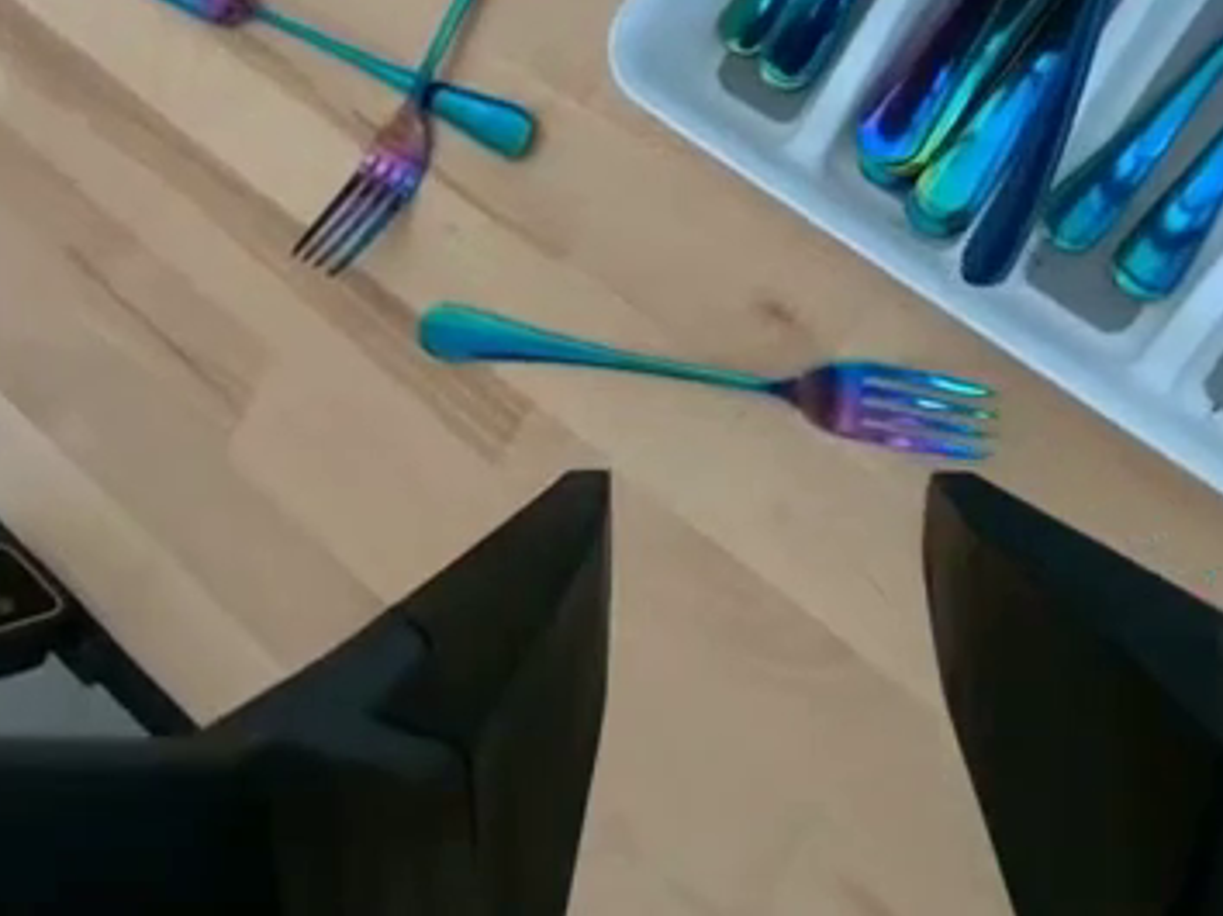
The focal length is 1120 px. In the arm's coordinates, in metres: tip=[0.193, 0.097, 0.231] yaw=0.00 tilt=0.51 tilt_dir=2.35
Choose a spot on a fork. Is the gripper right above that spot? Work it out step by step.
Fork: at (906, 409)
Spot straight below the gripper: (996, 373)
Offset right in the picture ≈ -0.026 m
Offset up in the picture ≈ -0.012 m
Picture right, in the arm's axes = (cos(yaw), sin(yaw)) = (cos(0.00), sin(0.00)) = (1.000, 0.000)
Picture up, in the arm's axes = (-sin(yaw), cos(yaw)) = (0.000, 1.000)
Move = offset right · picture right + offset up · picture up = -0.026 · (1.000, 0.000) + (-0.012) · (0.000, 1.000) = (-0.026, -0.012) m
Goal = tip + move = (0.193, 0.097) + (-0.026, -0.012) = (0.167, 0.085) m
Distance to move = √((-0.026)² + (-0.012)²) = 0.029 m
Lined up (within 0.02 m)? 0.029 ≥ 0.02, so no
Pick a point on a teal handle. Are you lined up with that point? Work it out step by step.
Teal handle: at (468, 337)
Spot straight below the gripper: (996, 373)
Offset right in the picture ≈ -0.181 m
Offset up in the picture ≈ 0.009 m
Picture right, in the arm's axes = (cos(yaw), sin(yaw)) = (cos(0.00), sin(0.00)) = (1.000, 0.000)
Picture up, in the arm's axes = (-sin(yaw), cos(yaw)) = (0.000, 1.000)
Move = offset right · picture right + offset up · picture up = -0.181 · (1.000, 0.000) + 0.009 · (0.000, 1.000) = (-0.181, 0.009) m
Goal = tip + move = (0.193, 0.097) + (-0.181, 0.009) = (0.012, 0.106) m
Distance to move = √((-0.181)² + 0.009²) = 0.181 m
Lined up (within 0.02 m)? 0.181 ≥ 0.02, so no
